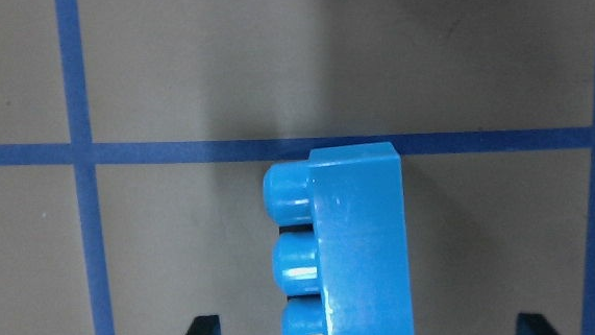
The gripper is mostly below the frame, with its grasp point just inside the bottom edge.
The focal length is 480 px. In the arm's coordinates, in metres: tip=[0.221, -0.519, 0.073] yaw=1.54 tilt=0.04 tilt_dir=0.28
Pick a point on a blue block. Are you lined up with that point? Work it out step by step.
Blue block: at (345, 269)
Spot straight below the gripper: (363, 276)
Error right in the picture: about -0.008 m
Error up in the picture: about 0.004 m
Picture right, in the arm's axes = (cos(yaw), sin(yaw)) = (cos(1.54), sin(1.54)) = (0.031, 1.000)
Picture up, in the arm's axes = (-sin(yaw), cos(yaw)) = (-1.000, 0.031)
Move = error right * picture right + error up * picture up = -0.008 * (0.031, 1.000) + 0.004 * (-1.000, 0.031) = (-0.004, -0.008) m
Goal = tip + move = (0.221, -0.519) + (-0.004, -0.008) = (0.217, -0.527) m
Distance to move = sqrt((-0.004)^2 + (-0.008)^2) = 0.009 m
Lined up (within 0.02 m)? 0.009 < 0.02, so yes
